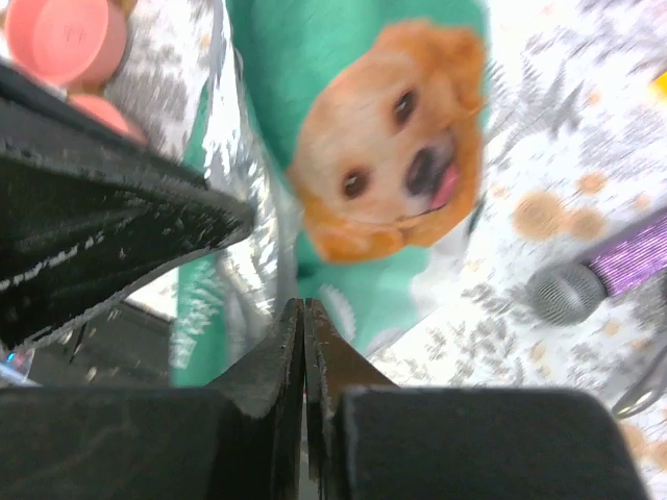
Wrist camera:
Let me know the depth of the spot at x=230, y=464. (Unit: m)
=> ~0.036 meters.
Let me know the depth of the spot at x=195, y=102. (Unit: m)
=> ~0.494 meters.
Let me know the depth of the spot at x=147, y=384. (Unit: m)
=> ~0.487 meters.
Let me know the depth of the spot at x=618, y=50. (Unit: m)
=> ~0.437 meters.
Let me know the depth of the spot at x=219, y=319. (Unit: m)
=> ~0.155 meters.
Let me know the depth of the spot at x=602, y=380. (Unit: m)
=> ~0.428 meters.
